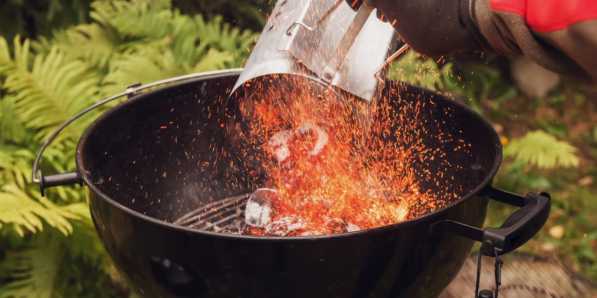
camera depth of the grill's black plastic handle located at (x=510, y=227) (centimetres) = 75.4
